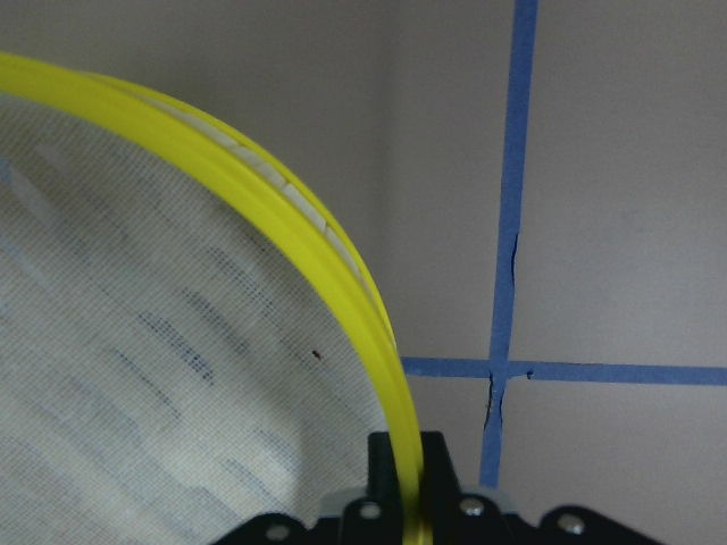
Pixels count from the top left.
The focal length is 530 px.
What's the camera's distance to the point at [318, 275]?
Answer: About 117 mm
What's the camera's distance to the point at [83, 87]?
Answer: About 107 mm
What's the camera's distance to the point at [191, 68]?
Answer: About 231 mm
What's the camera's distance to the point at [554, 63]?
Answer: About 232 mm
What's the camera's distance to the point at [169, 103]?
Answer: About 137 mm
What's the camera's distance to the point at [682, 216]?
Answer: About 248 mm
